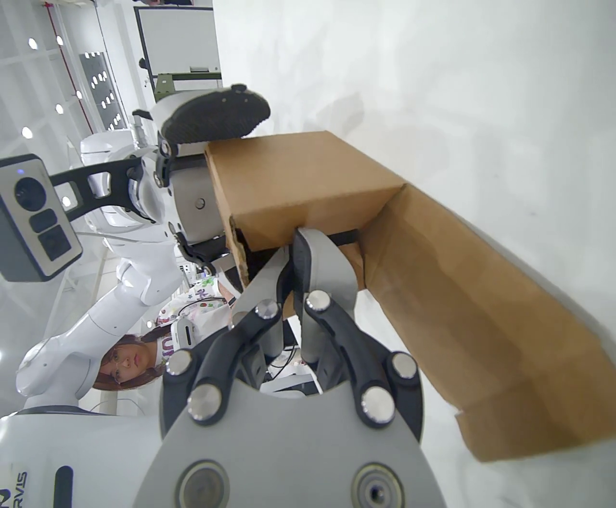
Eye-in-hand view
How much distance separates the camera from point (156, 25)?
1.125 metres
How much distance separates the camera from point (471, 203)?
0.081 metres
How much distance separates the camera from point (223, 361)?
0.064 metres
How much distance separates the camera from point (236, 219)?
0.095 metres
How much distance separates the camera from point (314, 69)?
0.155 metres
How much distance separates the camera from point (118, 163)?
0.192 metres
